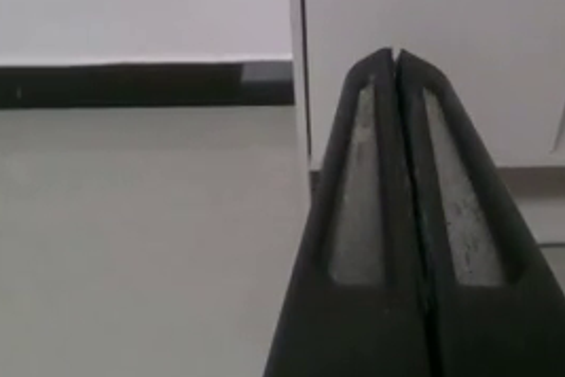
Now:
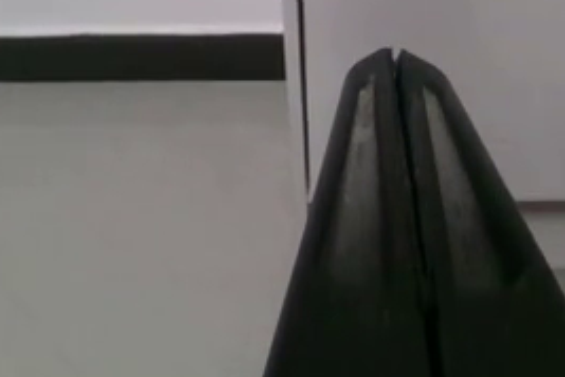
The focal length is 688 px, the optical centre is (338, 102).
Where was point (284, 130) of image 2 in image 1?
[289, 138]
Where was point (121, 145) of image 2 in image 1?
[151, 153]
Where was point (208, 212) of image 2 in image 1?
[226, 203]
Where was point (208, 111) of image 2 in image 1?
[224, 125]
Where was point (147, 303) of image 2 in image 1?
[175, 274]
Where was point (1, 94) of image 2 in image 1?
[47, 116]
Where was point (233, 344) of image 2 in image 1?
[250, 303]
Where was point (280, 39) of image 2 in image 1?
[285, 63]
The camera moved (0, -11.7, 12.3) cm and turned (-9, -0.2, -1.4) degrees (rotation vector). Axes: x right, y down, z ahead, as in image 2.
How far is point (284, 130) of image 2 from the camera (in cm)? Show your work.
Same point in image 1: (289, 138)
Lens distortion: small
With the camera's turn undone = (289, 138) rotated by (9, 0.2, 1.4) degrees = (292, 28)
Shift in y = 28 − 130 = -102 px
Pixels from centre = 28 − 102 = -74 px
Depth = (focal length × move down − pixels from centre × move ahead) / shift = (688 × (-11.7) − (-74) × 12.3) / (-102) = (-8049.6 − (-910.2)) / (-102) = -7139.4 / (-102) = 70.0 cm
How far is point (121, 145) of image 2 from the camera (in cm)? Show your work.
Same point in image 1: (151, 153)
Lens distortion: small
With the camera's turn undone = (151, 153) rotated by (9, 0.2, 1.4) degrees = (153, 40)
Shift in y = 40 − 145 = -105 px
Pixels from centre = 40 − 102 = -62 px
Depth = (focal length × move down − pixels from centre × move ahead) / shift = (688 × (-11.7) − (-62) × 12.3) / (-105) = (-8049.6 − (-762.6)) / (-105) = -7287 / (-105) = 69.4 cm
